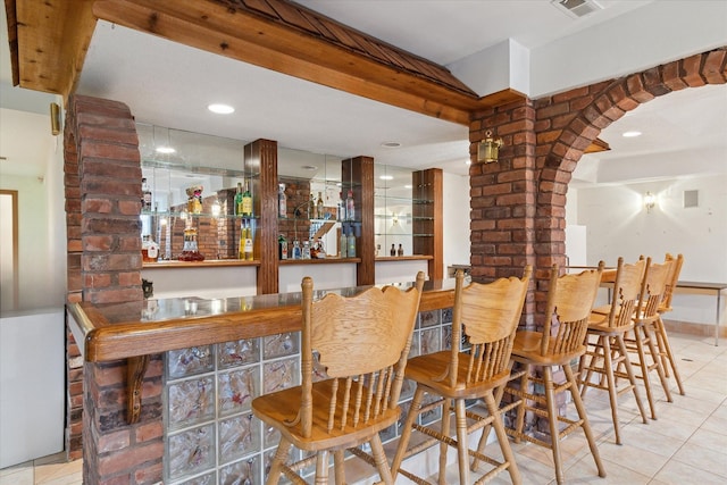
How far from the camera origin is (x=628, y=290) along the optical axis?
257cm

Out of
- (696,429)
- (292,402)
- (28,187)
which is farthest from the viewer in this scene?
(28,187)

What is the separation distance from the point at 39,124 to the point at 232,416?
11.9ft

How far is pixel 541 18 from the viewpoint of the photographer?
83.6 inches

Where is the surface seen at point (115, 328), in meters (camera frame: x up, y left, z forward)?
(-0.24, 0.69, 1.12)

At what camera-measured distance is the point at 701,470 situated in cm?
217

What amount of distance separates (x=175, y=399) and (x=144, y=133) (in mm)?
2216

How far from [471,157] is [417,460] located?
1926mm

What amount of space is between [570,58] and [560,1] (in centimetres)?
43

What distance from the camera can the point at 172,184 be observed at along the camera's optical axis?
126 inches

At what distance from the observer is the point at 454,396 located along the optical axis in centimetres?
155

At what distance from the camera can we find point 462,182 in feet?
18.2

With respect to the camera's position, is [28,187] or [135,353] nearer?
[135,353]

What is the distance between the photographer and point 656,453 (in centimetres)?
235

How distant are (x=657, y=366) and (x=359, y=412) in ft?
9.60

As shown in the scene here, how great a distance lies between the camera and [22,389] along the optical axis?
2.50m

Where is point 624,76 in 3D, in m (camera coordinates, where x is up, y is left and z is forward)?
(0.89, -1.40, 2.17)

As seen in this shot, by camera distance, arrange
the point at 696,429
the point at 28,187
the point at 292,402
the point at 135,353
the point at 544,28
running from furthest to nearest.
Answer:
the point at 28,187, the point at 696,429, the point at 544,28, the point at 292,402, the point at 135,353

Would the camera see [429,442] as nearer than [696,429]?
Yes

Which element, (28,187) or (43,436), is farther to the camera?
(28,187)

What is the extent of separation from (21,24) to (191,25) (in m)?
0.80

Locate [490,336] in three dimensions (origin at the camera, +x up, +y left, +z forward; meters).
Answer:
(-0.37, -0.49, 1.58)

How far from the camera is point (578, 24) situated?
219 cm
